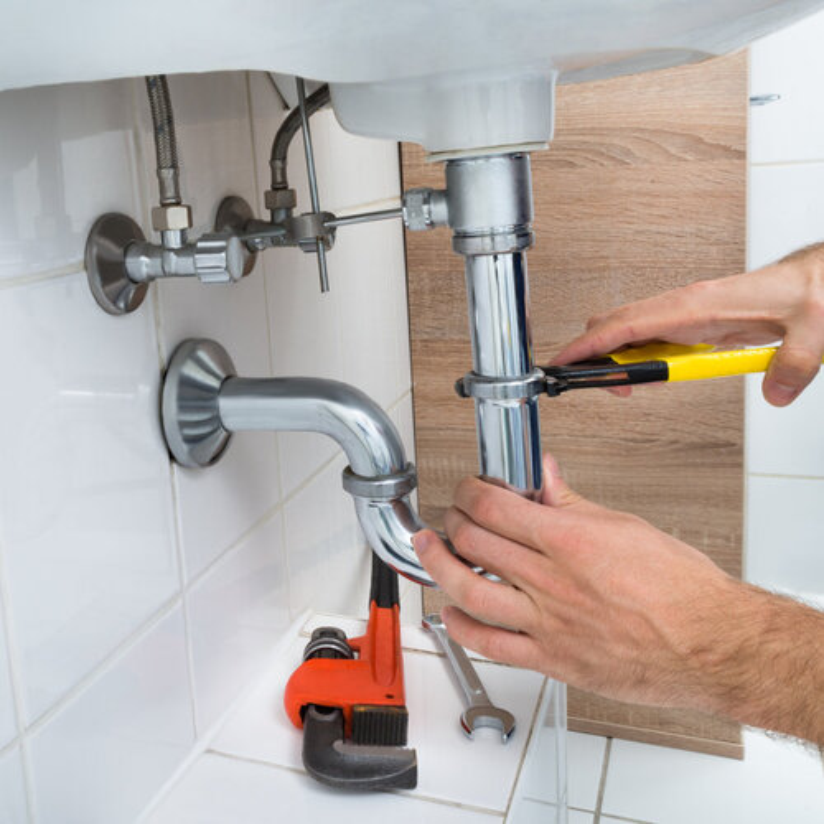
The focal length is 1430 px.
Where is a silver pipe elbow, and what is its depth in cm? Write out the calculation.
Pixel: (297, 409)
Endpoints: (168, 366), (422, 524)
Apparent size = √((422 − 168)² + (524 − 366)²) = 299 px
Real size ≈ 16.7 cm
Depth = focal length × real size / apparent size = 1430 × 16.7 / 299 = 79.9 cm
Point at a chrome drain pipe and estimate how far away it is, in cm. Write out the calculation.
Pixel: (500, 312)
Endpoints: (486, 157), (513, 486)
Apparent size = √((513 − 486)² + (486 − 157)²) = 330 px
Real size ≈ 16.6 cm
Depth = focal length × real size / apparent size = 1430 × 16.6 / 330 = 71.9 cm
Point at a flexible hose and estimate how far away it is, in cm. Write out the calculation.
Pixel: (163, 139)
Endpoints: (157, 74), (172, 203)
Apparent size = √((172 − 157)² + (203 − 74)²) = 130 px
Real size ≈ 6.6 cm
Depth = focal length × real size / apparent size = 1430 × 6.6 / 130 = 72.6 cm
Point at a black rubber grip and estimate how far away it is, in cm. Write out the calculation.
Pixel: (383, 584)
Endpoints: (373, 552), (386, 607)
Apparent size = √((386 − 373)² + (607 − 552)²) = 57 px
Real size ≈ 3.5 cm
Depth = focal length × real size / apparent size = 1430 × 3.5 / 57 = 87.8 cm
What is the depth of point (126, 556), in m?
0.767
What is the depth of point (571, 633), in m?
0.682
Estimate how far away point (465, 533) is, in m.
0.712
